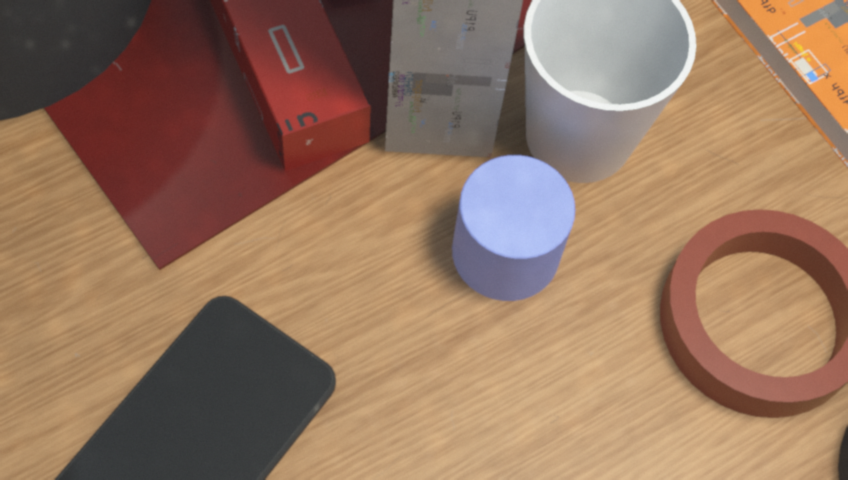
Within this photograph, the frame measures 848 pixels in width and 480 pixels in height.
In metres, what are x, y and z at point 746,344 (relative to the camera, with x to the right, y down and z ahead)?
(0.159, 0.052, 0.679)

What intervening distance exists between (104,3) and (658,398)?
0.334m

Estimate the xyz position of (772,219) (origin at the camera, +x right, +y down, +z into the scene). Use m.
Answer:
(0.173, -0.010, 0.682)

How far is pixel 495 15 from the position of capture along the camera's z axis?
0.598 meters

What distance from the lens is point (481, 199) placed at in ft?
2.123

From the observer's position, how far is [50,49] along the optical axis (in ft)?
2.209

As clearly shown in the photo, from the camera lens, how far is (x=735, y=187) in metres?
0.717

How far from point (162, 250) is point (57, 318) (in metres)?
0.060

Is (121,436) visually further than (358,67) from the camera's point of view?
No

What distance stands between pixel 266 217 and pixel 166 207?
0.050 metres

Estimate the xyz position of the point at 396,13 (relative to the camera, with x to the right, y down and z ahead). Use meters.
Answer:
(-0.012, -0.099, 0.600)

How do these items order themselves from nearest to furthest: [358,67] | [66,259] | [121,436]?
[121,436] < [66,259] < [358,67]

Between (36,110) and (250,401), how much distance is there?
197 millimetres

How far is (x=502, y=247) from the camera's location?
0.637 m

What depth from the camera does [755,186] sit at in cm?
71.8

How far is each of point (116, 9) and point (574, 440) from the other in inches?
12.35

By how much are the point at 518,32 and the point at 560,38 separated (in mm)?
61

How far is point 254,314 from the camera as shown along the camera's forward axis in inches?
26.10

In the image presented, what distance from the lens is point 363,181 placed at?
2.318 feet

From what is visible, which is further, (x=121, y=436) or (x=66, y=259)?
(x=66, y=259)

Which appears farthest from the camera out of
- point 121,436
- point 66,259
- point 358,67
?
point 358,67

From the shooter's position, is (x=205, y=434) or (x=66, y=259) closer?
(x=205, y=434)

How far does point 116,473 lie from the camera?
0.626 metres
